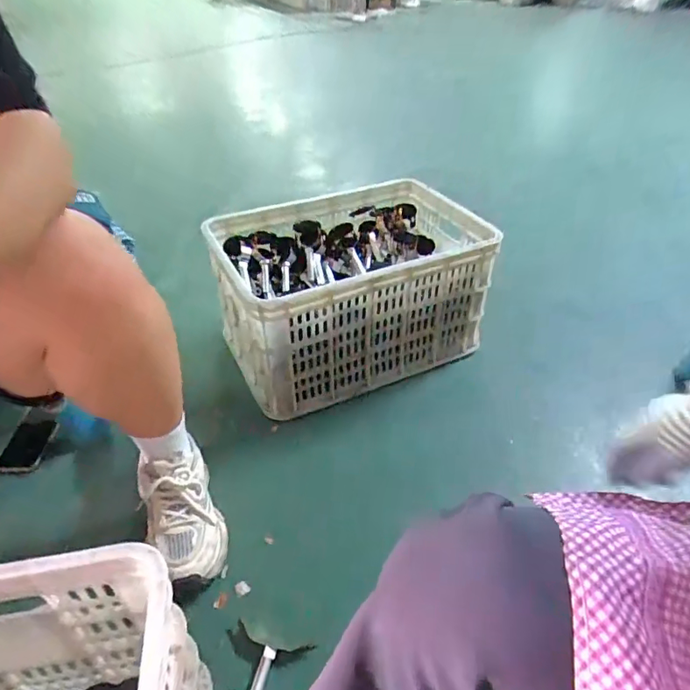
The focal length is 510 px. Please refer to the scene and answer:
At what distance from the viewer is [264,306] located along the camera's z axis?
861 millimetres

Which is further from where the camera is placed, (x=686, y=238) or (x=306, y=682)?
(x=686, y=238)

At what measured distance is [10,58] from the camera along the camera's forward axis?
1.742ft

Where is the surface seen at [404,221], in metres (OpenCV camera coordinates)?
(0.154, -0.325, 1.323)

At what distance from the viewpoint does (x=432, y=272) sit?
1.00m

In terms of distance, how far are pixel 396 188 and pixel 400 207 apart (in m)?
0.05

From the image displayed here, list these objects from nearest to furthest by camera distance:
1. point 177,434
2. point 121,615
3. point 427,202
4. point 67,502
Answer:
point 121,615
point 177,434
point 67,502
point 427,202

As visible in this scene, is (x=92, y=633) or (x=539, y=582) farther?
(x=92, y=633)

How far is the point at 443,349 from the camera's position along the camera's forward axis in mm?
1177

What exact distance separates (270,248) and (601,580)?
1.00 m

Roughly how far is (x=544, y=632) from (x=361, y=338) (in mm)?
791

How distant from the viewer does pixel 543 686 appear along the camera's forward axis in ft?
0.85

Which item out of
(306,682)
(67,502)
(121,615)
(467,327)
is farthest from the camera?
(467,327)

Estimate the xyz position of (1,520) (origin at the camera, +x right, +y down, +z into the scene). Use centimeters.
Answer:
(-66.2, 33.7, 96.9)

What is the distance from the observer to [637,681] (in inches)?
9.74

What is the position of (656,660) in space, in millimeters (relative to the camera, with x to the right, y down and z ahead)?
(159, 161, 261)

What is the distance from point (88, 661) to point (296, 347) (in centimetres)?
55.5

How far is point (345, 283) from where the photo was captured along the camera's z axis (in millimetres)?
908

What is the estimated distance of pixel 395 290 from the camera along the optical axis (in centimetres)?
99.7

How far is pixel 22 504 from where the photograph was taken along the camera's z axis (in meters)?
0.99

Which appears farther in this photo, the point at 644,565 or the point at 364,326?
the point at 364,326

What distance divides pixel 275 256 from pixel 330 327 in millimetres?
296

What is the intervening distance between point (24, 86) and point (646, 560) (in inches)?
28.29
